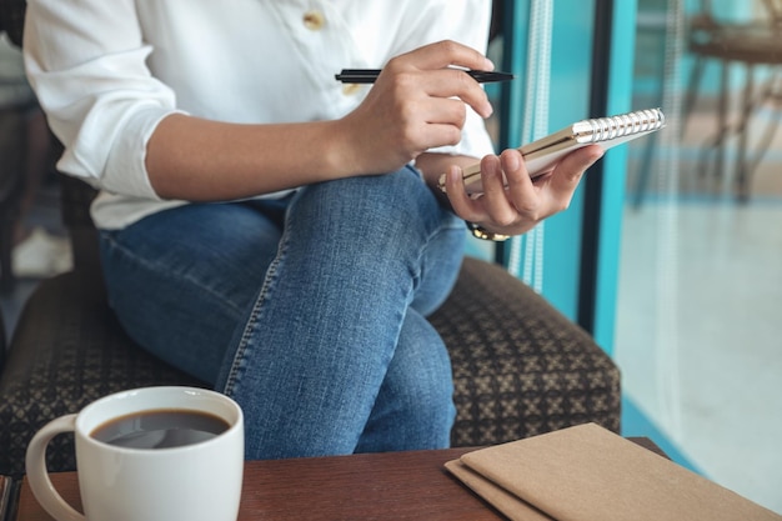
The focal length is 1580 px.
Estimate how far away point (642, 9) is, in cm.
172.9
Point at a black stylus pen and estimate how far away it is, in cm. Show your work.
Pixel: (375, 71)
Edge pixels: (334, 75), (512, 76)
Apparent size = √((512 − 334)² + (76 − 75)²) = 178 px
Actual size ≈ 14.0 cm
Depth = focal length × actual size / apparent size = 1580 × 14.0 / 178 = 124.3 cm
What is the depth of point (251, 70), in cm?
138.1
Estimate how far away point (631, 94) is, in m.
1.77
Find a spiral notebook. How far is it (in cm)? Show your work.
Pixel: (572, 141)
Edge pixels: (440, 186), (662, 114)
Apparent size = √((662 − 440)² + (186 − 114)²) = 233 px
Actual size ≈ 15.5 cm
Depth = focal length × actual size / apparent size = 1580 × 15.5 / 233 = 105.1 cm
